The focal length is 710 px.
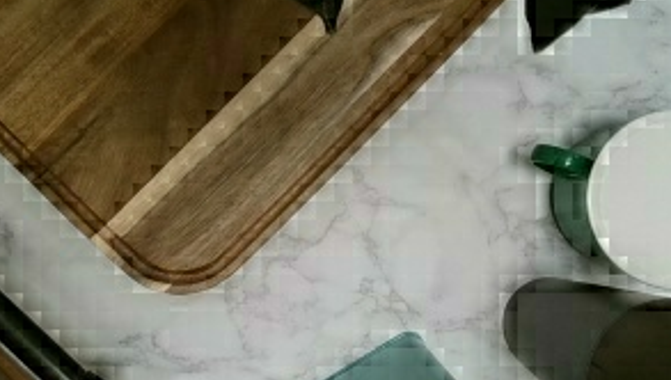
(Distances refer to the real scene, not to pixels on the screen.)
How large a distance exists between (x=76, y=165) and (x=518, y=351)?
341 mm

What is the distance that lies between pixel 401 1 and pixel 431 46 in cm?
4.0

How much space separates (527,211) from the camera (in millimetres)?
538

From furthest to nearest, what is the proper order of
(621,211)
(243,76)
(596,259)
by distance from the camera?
(596,259) > (243,76) > (621,211)

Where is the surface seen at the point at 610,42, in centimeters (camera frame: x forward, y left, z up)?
(54.1, -20.7, 11.2)

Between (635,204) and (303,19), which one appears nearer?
(635,204)

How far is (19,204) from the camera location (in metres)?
0.51

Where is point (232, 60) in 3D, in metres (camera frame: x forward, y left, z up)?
(0.502, 0.074, 0.093)

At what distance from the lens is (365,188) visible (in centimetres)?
52.7

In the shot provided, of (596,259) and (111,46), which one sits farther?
(596,259)

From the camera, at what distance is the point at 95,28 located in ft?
1.63

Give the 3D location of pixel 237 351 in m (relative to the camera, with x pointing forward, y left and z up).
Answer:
(0.525, 0.073, -0.119)

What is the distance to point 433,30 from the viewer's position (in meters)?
0.51

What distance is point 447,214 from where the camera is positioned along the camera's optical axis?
20.98 inches

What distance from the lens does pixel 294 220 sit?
52.4cm

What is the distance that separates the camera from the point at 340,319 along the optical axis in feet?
1.74

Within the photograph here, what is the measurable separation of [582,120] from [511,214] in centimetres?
8.9

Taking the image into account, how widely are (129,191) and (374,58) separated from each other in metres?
0.20

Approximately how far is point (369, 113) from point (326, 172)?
0.176ft

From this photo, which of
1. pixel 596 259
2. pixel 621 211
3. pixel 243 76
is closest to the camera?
pixel 621 211

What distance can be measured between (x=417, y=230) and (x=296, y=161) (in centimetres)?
10.5

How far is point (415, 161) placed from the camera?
53.0 centimetres
